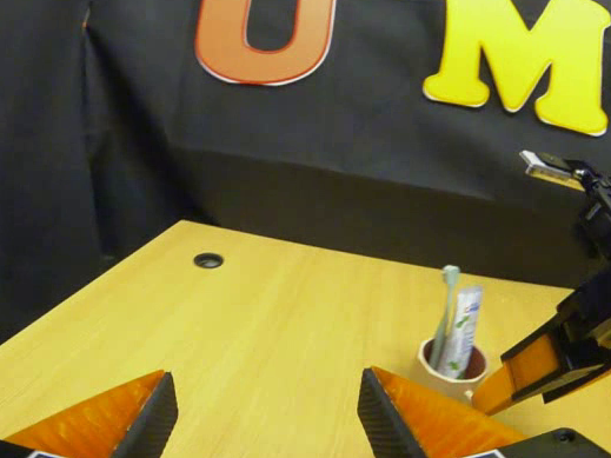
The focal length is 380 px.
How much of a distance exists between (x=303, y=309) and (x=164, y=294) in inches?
7.78

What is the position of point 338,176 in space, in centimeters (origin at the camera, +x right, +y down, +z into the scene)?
(5.9, -10.6, 65.5)

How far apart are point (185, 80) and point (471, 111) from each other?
522 millimetres

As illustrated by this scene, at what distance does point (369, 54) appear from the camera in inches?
22.08

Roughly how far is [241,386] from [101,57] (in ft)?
2.413

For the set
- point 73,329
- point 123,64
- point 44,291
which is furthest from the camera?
point 44,291

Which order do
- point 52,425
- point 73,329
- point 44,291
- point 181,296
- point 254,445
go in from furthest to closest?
1. point 44,291
2. point 181,296
3. point 73,329
4. point 254,445
5. point 52,425

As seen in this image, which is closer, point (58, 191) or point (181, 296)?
point (181, 296)

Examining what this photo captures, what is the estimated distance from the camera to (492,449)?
0.263ft

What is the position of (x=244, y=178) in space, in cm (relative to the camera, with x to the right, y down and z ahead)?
(-11.5, -10.9, 69.9)

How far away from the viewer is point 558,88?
1.622 feet

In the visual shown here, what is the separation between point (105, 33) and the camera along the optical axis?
0.588 m

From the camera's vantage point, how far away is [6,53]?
1.546 feet

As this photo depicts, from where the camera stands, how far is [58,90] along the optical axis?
0.596m

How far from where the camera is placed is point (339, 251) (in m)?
0.716

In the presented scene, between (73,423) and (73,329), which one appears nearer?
(73,423)

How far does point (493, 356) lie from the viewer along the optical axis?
0.436 meters

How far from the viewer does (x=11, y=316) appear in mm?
662

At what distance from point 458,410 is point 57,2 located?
893 millimetres

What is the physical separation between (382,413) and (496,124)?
0.596 meters

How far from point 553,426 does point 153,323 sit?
1.685 ft

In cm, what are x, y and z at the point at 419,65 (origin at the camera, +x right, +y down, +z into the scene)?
(19.3, -30.5, 54.9)

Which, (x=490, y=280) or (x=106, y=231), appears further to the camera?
(x=106, y=231)
